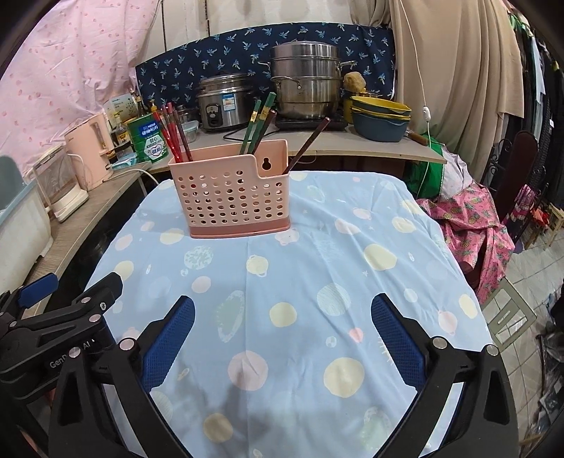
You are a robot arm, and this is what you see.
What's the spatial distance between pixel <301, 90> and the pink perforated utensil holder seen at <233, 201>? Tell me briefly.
Around 587 mm.
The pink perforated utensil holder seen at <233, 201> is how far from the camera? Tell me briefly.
Estimated at 329 mm.
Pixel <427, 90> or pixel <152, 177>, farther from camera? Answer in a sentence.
Pixel <427, 90> is further away.
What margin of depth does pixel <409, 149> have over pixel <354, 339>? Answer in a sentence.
That's about 410 mm.
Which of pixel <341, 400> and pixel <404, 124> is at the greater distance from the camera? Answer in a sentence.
It's pixel <404, 124>.
